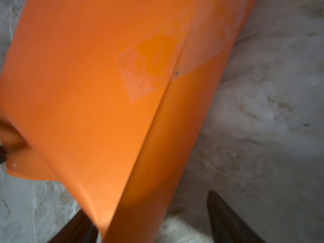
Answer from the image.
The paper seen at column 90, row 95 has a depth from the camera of 3 inches.
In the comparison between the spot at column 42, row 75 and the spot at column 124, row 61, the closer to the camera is the spot at column 124, row 61.
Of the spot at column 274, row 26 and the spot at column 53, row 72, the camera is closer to the spot at column 53, row 72.
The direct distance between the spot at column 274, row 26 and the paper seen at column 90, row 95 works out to 5 inches.
